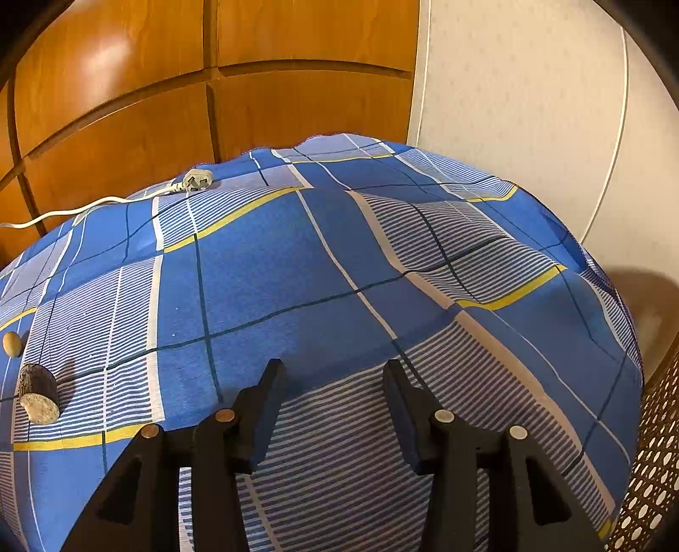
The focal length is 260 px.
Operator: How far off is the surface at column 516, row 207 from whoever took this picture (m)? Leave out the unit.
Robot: 0.282
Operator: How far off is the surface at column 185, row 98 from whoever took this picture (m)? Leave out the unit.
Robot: 0.261
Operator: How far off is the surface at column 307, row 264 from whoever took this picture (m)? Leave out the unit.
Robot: 0.181
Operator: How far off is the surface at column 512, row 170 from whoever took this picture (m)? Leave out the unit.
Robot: 0.318
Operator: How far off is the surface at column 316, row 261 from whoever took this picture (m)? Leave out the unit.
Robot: 0.185
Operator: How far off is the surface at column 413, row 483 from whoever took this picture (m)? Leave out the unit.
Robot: 0.086
